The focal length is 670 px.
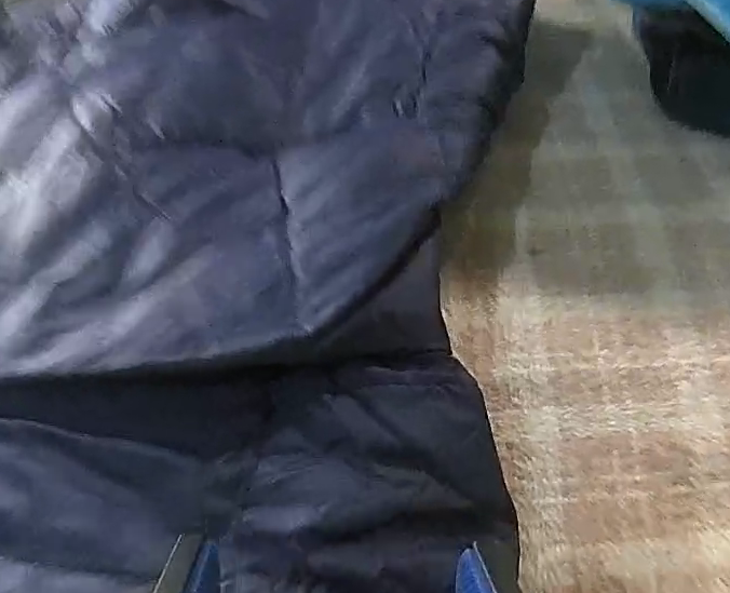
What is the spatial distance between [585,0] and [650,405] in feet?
0.87

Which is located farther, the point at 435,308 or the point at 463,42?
the point at 463,42

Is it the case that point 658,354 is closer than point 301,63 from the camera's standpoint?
Yes

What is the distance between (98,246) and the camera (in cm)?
21.7

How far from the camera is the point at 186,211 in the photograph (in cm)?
22.0

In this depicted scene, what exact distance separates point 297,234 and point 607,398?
10.1 cm

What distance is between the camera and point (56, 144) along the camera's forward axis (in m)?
0.28

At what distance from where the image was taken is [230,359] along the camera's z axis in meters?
0.17

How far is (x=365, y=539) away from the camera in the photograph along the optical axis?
0.14 meters

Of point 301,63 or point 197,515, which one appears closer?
point 197,515

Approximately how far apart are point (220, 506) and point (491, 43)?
0.19 metres

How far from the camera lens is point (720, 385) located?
17.2 centimetres

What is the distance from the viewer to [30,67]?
0.36 meters

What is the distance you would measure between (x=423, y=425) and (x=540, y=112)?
0.555 feet

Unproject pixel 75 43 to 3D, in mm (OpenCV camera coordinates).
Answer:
(-175, -161, 364)

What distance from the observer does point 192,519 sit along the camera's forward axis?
15.3cm

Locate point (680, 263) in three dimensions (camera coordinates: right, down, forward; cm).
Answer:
(10.5, -1.3, 20.5)

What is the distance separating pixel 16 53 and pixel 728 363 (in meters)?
0.44

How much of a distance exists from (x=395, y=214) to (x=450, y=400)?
0.193 feet

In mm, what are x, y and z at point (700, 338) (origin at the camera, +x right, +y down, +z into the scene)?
(102, 10, 184)

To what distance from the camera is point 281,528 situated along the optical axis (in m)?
0.15
